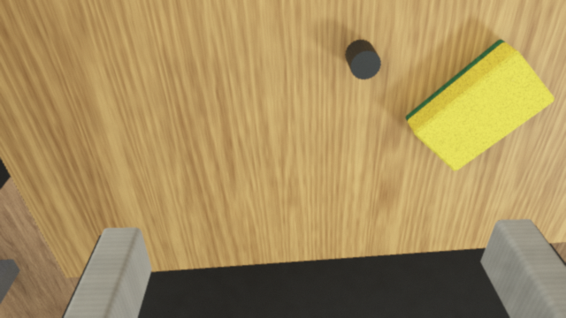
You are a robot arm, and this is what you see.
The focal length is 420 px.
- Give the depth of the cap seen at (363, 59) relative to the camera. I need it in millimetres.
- I'd estimate 325 millimetres.
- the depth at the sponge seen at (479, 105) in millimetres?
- 349 millimetres, roughly.
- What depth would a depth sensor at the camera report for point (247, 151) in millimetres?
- About 401 millimetres from the camera.
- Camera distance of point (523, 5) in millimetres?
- About 333 millimetres from the camera.
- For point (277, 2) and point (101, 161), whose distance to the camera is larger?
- Point (101, 161) is further.
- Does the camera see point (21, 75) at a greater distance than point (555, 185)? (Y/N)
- N.
